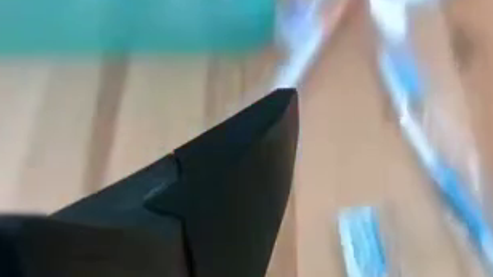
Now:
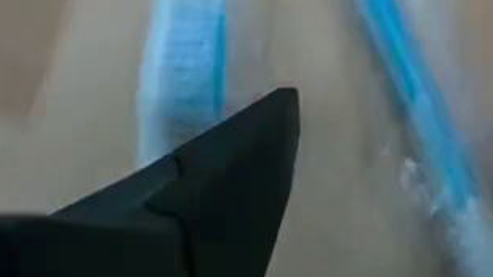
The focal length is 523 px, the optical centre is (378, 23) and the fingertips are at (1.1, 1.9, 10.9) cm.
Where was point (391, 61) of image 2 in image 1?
[465, 213]
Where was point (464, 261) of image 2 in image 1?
out of view
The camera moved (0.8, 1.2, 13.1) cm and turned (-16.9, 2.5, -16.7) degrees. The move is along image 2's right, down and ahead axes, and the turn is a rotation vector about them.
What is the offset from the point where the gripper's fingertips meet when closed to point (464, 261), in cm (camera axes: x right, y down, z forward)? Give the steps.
Match in image 1: out of view, so can't triangulate
Depth by eye ≈ 10.8 cm
Right of the camera = (x − centre x) × depth / focal length = (464 − 378) × 10.8 / 523 = 1.8 cm
Down from the camera = (y − centre y) × depth / focal length = (261 − 23) × 10.8 / 523 = 4.9 cm
Offset = (right, down, depth) − fingertips = (1.8, 4.9, 10.8) − (1.1, 1.9, 10.9) = (0.7, 3.0, -0.1) cm
Would closing now pinch that exact spot? no
